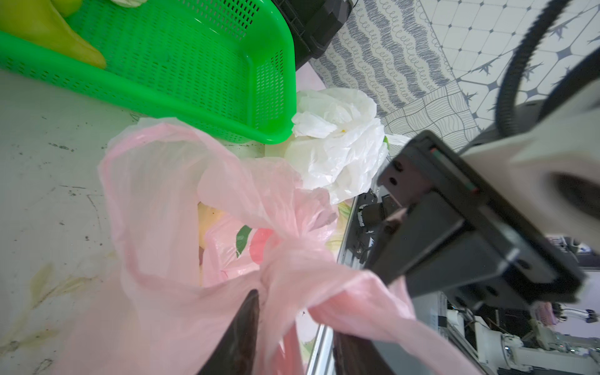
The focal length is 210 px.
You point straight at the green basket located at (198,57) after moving 17 centimetres to the left and 10 centimetres up.
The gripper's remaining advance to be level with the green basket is 35 centimetres.
